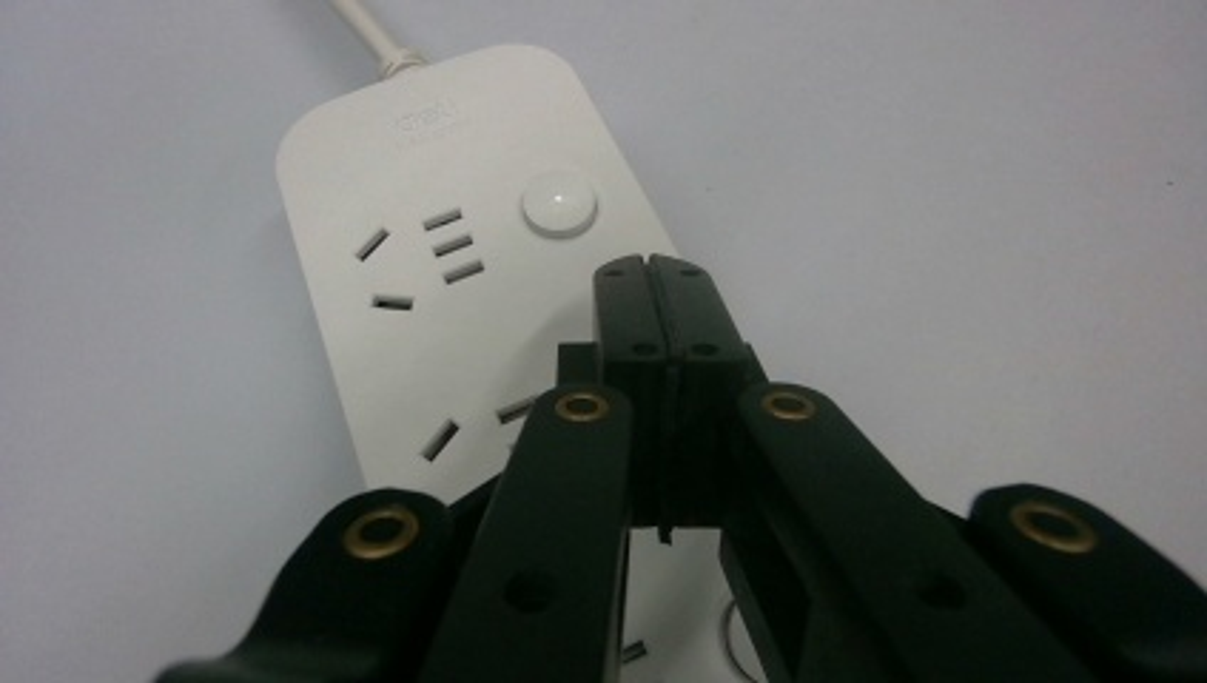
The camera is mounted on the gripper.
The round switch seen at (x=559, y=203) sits 12 cm from the camera.
